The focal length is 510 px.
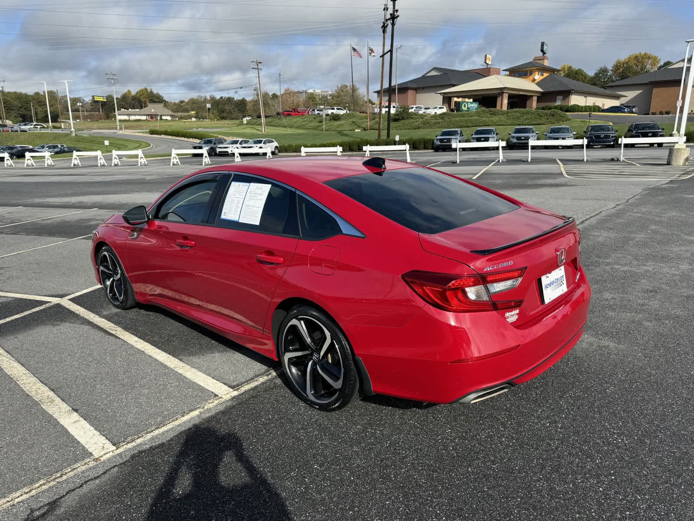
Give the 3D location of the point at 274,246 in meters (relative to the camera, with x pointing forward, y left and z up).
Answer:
(3.43, 0.48, 0.09)

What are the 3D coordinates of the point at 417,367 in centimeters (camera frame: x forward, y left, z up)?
(278, -38, -58)

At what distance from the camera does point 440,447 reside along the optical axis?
117 inches

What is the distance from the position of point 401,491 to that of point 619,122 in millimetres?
66575

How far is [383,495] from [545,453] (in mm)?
971

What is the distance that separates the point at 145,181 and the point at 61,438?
1923cm

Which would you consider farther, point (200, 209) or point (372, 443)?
point (200, 209)

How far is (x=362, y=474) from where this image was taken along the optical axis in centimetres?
277

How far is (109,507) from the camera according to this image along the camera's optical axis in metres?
2.58

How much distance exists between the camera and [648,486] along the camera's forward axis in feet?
8.43

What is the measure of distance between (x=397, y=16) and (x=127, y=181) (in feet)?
102

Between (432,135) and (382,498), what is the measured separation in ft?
176

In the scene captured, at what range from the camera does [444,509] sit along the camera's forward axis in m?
2.49

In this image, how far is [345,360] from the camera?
308cm

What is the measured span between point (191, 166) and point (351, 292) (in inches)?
1098

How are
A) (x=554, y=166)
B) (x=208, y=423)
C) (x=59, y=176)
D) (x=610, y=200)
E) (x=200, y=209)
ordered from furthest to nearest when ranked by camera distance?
1. (x=59, y=176)
2. (x=554, y=166)
3. (x=610, y=200)
4. (x=200, y=209)
5. (x=208, y=423)

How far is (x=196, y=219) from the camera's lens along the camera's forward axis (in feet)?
13.8

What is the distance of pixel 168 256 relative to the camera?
4.45 meters

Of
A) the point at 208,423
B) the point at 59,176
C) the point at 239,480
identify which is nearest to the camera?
the point at 239,480

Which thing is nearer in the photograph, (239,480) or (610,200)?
(239,480)

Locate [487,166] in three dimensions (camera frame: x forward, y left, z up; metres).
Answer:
(22.34, -6.12, 4.10)

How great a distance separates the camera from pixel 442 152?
1453 inches

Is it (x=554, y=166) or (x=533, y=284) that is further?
(x=554, y=166)
